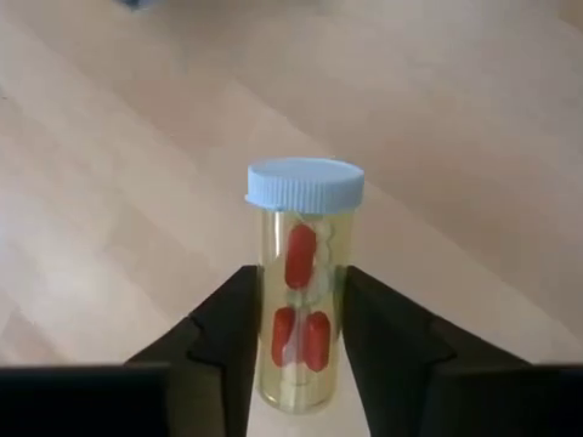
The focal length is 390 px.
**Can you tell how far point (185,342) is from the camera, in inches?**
Approximately 2.5 in.

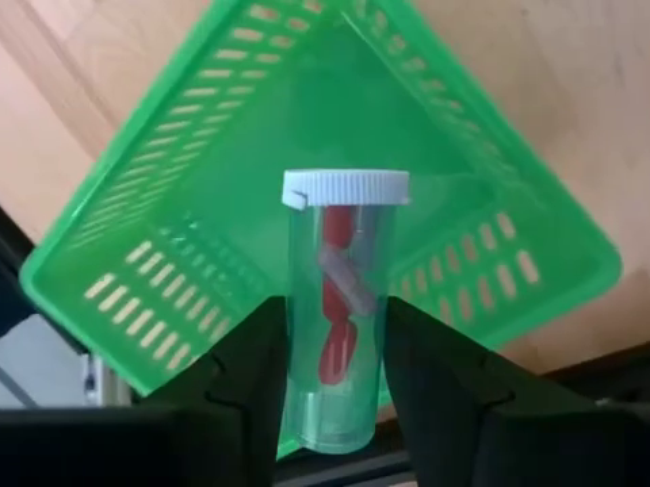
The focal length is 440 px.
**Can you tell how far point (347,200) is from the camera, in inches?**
Approximately 3.4 in.

